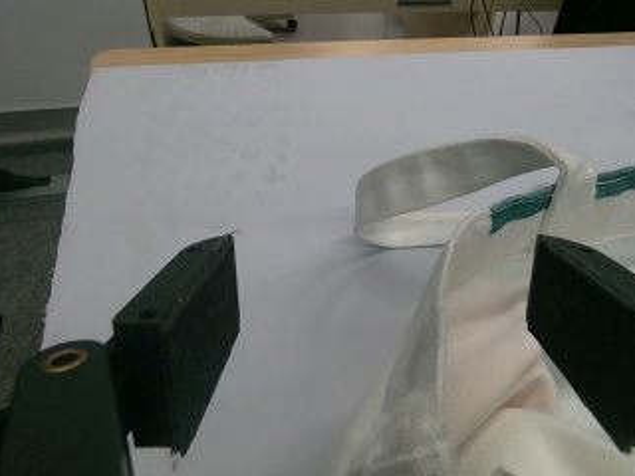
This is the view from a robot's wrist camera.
Question: Please tell me the depth of the spot at pixel (x=429, y=260) as seen from the camera. Measure in cm. Leave out the unit.
Answer: 23.4

Question: Please tell me the depth of the spot at pixel (x=554, y=421) as seen from the camera. Measure in cm. Leave out the unit.
Answer: 14.0

Question: Please tell me the depth of the spot at pixel (x=620, y=324) as seen from the camera. Measure in cm. Leave out the unit.
Answer: 6.9

